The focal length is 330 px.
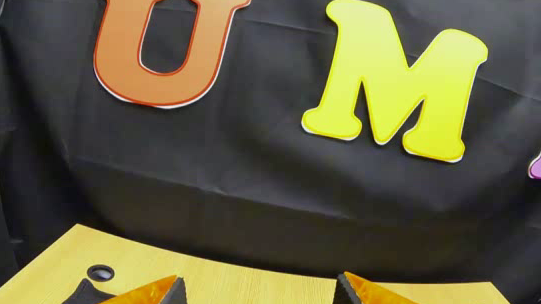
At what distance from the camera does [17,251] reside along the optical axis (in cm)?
66.1

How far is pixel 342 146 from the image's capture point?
58.8 centimetres

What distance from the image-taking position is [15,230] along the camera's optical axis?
2.161 feet

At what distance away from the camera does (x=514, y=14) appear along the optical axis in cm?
52.4

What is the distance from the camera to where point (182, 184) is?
61.7 cm

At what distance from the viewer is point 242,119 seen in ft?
1.922

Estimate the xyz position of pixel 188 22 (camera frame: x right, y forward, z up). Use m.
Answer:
(-0.157, 0.556, 0.283)

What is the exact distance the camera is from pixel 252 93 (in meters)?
0.576

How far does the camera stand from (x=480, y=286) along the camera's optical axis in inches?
25.93

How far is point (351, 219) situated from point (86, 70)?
2.153 feet

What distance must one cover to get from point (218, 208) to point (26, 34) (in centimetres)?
64.2

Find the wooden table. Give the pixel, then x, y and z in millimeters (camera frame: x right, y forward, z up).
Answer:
[250, 298], at (-38, 551, -316)

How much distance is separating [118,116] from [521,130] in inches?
34.85

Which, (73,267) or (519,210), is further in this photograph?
(519,210)

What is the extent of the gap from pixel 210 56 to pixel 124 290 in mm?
514

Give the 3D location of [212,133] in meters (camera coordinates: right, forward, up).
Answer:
(-0.109, 0.594, 0.040)
